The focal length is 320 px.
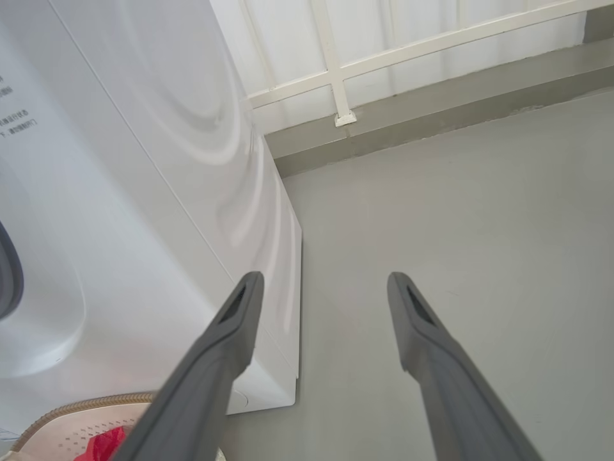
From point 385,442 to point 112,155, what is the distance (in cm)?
45.9

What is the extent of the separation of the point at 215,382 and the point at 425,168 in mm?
963

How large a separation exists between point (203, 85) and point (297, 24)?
79.0 centimetres

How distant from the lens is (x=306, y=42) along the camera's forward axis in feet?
3.544

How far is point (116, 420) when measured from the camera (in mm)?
433

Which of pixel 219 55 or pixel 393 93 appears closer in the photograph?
pixel 219 55

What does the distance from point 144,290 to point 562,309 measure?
0.592 metres

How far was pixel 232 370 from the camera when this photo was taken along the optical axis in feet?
0.254

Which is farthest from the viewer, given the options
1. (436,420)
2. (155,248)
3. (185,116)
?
(185,116)

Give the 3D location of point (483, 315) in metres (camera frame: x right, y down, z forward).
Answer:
(0.299, 0.143, 0.508)

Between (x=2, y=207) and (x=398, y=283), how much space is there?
331 millimetres

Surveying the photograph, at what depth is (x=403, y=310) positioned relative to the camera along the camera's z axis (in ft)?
0.288

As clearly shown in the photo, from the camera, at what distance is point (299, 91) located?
1.117 metres

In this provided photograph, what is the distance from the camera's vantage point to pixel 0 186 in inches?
9.85

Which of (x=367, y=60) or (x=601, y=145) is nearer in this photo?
(x=601, y=145)

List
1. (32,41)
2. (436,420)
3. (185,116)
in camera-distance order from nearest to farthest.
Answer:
(436,420)
(32,41)
(185,116)

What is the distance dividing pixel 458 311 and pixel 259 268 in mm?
350

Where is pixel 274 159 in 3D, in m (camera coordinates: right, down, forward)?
(-0.110, -0.244, 1.112)

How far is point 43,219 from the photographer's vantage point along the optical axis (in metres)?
0.260

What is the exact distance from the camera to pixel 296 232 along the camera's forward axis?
767 millimetres

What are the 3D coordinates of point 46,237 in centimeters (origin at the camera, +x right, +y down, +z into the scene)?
(-23.0, 0.7, 27.9)

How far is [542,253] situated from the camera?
0.568m

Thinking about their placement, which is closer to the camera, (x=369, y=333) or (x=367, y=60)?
(x=369, y=333)
